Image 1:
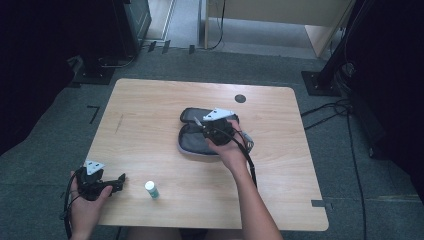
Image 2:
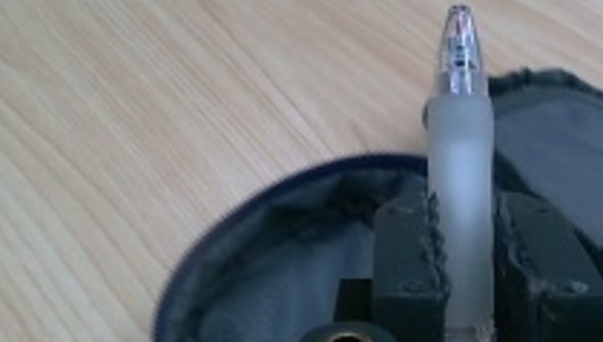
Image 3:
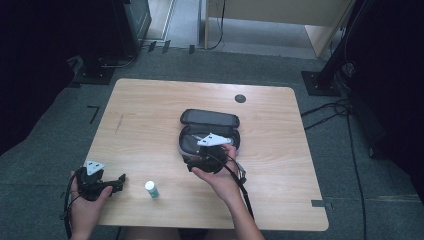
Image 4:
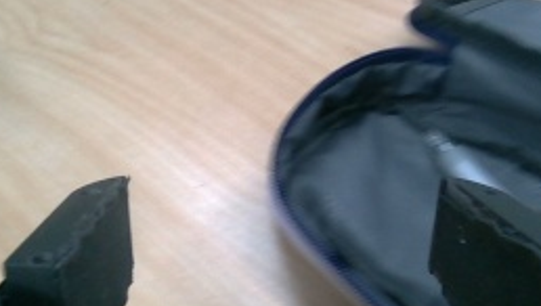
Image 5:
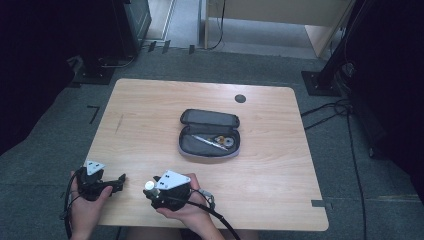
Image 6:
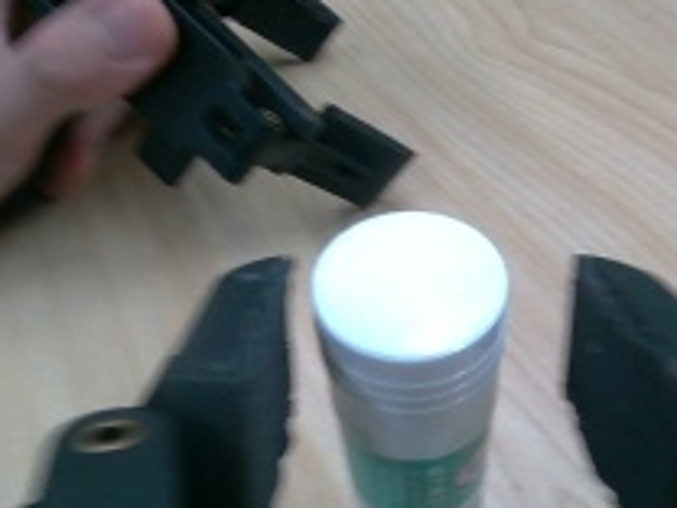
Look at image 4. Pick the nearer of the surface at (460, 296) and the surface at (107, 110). The surface at (460, 296)
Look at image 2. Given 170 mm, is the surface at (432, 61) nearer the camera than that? No
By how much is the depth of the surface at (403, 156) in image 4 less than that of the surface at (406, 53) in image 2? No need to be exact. 85 mm
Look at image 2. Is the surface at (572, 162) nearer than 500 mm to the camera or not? Yes
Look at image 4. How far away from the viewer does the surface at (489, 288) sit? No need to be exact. 79 mm
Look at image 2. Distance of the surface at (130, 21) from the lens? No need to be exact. 328 mm
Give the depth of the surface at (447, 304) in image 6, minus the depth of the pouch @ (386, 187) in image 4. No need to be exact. -124 mm
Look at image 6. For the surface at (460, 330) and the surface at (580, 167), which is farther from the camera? The surface at (580, 167)
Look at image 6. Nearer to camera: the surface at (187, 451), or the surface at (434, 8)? The surface at (187, 451)
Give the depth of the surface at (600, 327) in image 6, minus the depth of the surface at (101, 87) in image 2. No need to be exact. -216 mm
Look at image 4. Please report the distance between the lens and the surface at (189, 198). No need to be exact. 223 mm
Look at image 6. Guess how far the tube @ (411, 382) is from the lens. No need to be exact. 77 mm
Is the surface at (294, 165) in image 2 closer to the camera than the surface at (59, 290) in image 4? No
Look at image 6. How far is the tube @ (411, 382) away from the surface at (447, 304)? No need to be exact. 9 mm
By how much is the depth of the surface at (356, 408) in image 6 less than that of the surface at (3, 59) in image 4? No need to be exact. 224 mm
